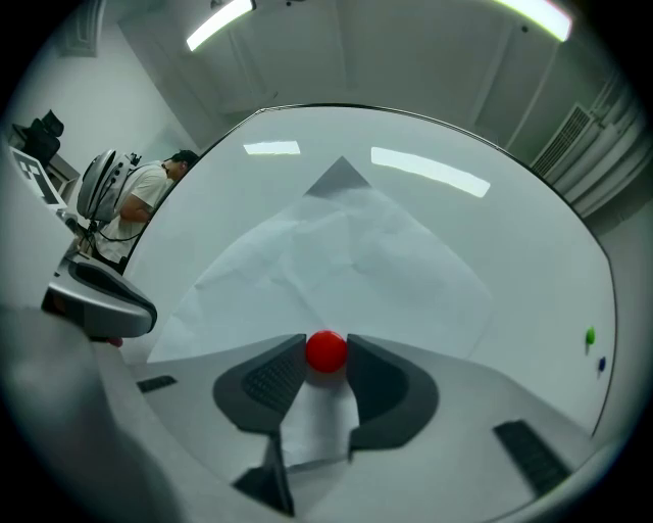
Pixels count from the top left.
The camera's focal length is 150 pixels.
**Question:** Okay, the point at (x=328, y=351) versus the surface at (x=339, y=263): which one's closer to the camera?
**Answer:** The point at (x=328, y=351)

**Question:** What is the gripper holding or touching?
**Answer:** A round red object

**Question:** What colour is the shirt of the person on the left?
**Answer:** The person's shirt is white.

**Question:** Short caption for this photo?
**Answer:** Gripper in front of a white board

